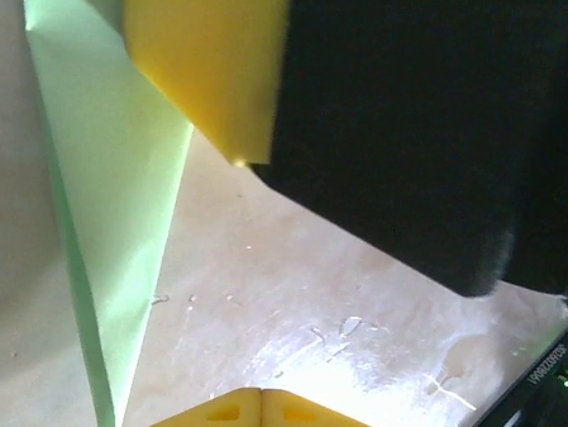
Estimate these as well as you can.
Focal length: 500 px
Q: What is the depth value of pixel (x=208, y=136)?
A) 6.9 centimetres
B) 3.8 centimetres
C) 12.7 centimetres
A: A) 6.9 centimetres
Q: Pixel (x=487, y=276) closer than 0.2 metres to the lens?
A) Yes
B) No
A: A) Yes
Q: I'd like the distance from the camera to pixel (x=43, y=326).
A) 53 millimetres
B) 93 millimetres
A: B) 93 millimetres
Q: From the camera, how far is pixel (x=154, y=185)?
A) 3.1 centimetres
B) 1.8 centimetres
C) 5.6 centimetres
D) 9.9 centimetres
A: D) 9.9 centimetres
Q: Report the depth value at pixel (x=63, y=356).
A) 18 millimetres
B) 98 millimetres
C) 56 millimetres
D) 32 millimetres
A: B) 98 millimetres
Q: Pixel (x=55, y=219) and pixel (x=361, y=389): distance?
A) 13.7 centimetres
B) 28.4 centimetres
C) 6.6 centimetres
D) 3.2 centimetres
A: A) 13.7 centimetres
